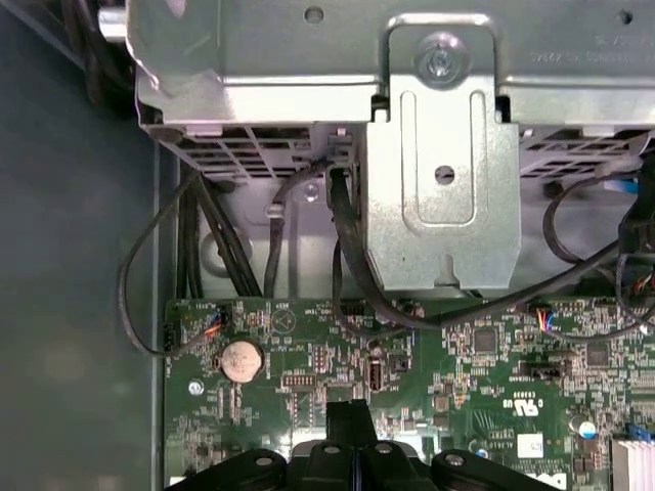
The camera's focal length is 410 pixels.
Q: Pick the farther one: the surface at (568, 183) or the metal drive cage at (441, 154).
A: Between the surface at (568, 183) and the metal drive cage at (441, 154), the greater distance from the camera belongs to the surface at (568, 183).
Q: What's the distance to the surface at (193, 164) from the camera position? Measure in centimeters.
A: The surface at (193, 164) lies at roughly 18.1 cm from the camera.
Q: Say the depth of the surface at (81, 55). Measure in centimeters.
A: From the lens, the surface at (81, 55) is about 12.7 cm away.
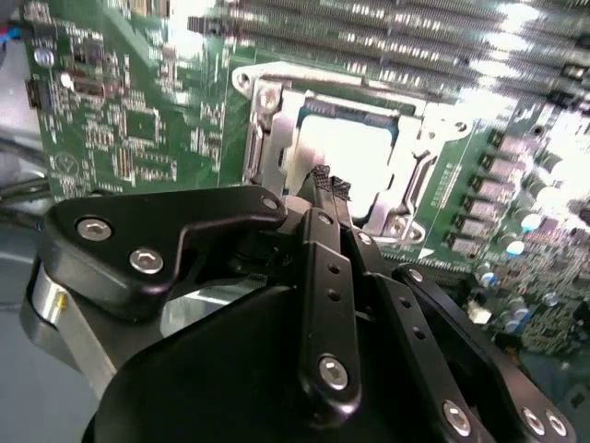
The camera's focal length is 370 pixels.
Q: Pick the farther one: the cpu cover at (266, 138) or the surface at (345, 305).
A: Between the cpu cover at (266, 138) and the surface at (345, 305), the greater distance from the camera belongs to the cpu cover at (266, 138).
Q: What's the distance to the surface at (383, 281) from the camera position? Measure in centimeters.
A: The surface at (383, 281) lies at roughly 9.7 cm from the camera.
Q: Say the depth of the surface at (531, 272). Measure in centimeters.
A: From the lens, the surface at (531, 272) is about 18.7 cm away.
